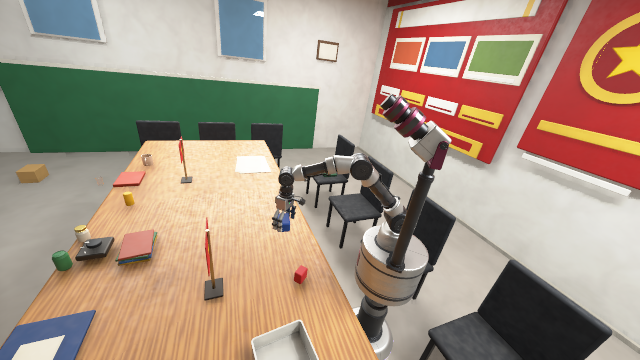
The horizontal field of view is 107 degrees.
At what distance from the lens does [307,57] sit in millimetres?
4816

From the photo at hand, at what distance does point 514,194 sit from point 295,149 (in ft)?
13.211

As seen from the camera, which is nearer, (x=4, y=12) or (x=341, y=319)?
(x=341, y=319)

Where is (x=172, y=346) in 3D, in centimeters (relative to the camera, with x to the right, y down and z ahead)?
(-61.8, 69.8, 100.8)

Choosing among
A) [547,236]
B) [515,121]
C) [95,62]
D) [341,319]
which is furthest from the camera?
[95,62]

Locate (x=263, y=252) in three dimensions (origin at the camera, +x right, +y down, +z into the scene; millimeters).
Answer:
(-361, 464, 1538)

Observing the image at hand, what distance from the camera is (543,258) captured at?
2.738m

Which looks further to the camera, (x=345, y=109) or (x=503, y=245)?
(x=345, y=109)

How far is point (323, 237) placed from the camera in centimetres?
293.5

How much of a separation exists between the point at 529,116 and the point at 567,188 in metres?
0.879

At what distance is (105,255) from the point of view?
1.327 m

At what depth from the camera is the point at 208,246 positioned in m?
1.120

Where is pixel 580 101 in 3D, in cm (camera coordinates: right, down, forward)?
(250.1, -75.4, 230.9)

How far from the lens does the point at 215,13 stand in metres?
3.953

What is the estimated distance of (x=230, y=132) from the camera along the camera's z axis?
3460 mm

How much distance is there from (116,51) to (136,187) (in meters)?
3.181

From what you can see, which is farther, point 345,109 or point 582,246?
point 345,109

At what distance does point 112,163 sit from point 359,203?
405.1 centimetres

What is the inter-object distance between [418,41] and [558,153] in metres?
2.725

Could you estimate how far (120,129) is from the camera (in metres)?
4.201

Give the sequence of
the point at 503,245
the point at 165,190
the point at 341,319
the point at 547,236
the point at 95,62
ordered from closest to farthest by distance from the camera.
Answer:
1. the point at 341,319
2. the point at 165,190
3. the point at 547,236
4. the point at 503,245
5. the point at 95,62

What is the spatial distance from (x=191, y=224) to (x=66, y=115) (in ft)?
13.334

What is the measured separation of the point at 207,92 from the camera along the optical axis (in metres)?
4.415
